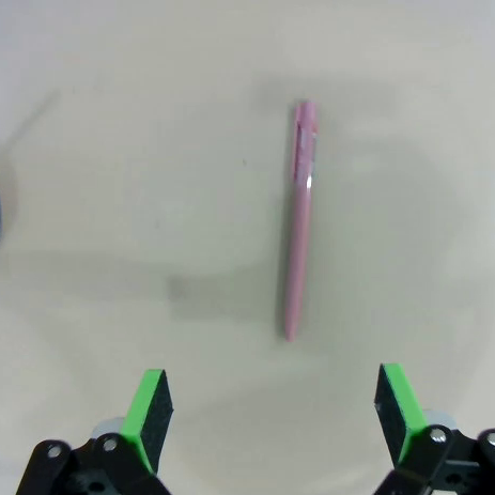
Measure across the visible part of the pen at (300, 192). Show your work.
True size ≈ 13.9 cm
Endpoints: (293, 337), (306, 101)
Size in pixels = √((306 - 293)² + (337 - 101)²) = 236 px
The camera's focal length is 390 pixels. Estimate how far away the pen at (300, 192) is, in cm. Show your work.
Depth = focal length × true size / size in pixels = 390 × 13.9 / 236 = 23.0 cm
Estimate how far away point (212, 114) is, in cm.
20.1
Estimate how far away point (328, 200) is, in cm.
21.9
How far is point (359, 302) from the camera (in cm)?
23.9
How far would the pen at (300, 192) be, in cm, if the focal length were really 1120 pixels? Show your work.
Depth = focal length × true size / size in pixels = 1120 × 13.9 / 236 = 66.0 cm
